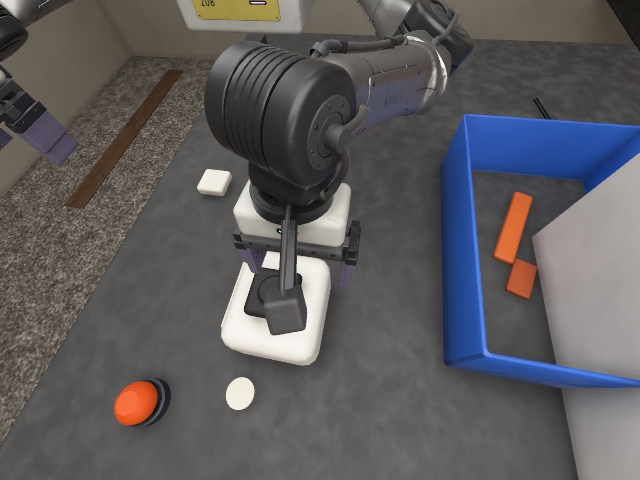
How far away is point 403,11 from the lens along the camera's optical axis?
38.4 cm

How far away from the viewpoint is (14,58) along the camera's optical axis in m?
1.83

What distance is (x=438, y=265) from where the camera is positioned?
25.74 inches

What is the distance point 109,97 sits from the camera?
93.14 inches

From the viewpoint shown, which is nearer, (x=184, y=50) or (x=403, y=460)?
(x=403, y=460)

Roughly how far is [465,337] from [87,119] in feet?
9.88

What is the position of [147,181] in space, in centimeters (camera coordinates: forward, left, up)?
(186.9, 117.9, 40.0)

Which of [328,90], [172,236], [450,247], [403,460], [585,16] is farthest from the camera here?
[585,16]

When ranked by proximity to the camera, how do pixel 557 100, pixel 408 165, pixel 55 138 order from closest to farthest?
pixel 55 138
pixel 408 165
pixel 557 100

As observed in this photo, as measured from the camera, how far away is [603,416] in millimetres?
427

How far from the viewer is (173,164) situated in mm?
867

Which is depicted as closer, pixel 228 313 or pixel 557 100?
pixel 228 313

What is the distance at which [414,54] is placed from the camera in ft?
0.87

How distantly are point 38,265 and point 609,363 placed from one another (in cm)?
240.5

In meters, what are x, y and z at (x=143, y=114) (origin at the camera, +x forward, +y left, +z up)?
(2.212, 1.428, 1.016)

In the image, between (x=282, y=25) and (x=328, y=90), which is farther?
(x=282, y=25)

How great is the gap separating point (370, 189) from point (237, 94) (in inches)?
25.82

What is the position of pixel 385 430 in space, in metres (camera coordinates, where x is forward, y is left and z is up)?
(0.505, -0.121, -0.352)

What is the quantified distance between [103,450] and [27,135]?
0.56m

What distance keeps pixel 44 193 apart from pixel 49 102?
76.3cm

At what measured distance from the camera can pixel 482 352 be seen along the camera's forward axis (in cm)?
40.7

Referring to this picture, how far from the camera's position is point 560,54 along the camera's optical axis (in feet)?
3.37

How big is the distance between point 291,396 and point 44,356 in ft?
5.10
